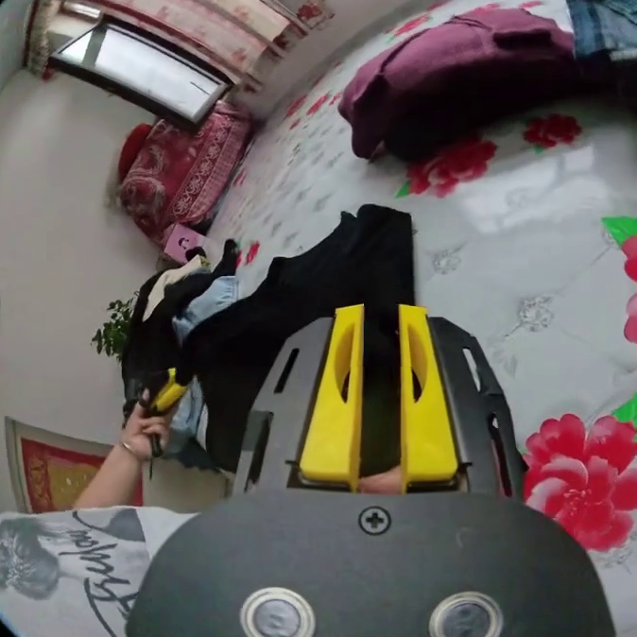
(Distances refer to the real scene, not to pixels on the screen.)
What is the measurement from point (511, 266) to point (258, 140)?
7.261 ft

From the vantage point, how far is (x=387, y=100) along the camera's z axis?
0.362m

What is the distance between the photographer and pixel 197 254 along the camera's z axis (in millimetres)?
1416

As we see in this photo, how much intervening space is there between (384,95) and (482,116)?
176 millimetres

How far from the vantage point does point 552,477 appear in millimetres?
161

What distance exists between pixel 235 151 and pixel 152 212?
0.817 meters

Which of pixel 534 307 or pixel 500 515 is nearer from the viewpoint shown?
pixel 500 515

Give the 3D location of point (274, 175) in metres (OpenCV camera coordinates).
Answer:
(-0.215, -0.639, 1.100)

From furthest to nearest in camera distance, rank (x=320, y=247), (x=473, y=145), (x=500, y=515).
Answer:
(x=320, y=247)
(x=473, y=145)
(x=500, y=515)

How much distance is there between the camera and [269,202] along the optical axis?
3.239ft

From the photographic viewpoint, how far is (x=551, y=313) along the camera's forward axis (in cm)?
21.0

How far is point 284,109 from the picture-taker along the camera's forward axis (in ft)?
5.506

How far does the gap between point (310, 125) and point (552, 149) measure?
1090mm

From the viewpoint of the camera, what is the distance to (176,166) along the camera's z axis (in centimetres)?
169.7

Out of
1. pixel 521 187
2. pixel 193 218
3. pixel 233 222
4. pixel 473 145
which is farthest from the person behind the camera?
pixel 193 218

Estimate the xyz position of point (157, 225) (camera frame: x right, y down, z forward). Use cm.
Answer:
(-130.7, -72.0, 186.6)

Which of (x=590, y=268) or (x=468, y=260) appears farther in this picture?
(x=468, y=260)

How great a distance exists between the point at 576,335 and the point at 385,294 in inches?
9.66

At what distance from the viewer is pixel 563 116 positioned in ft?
0.722

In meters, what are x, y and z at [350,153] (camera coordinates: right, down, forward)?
(0.073, -0.451, 0.643)

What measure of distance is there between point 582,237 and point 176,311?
1095 millimetres

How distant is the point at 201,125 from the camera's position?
5.762 feet

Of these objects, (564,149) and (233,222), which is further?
(233,222)
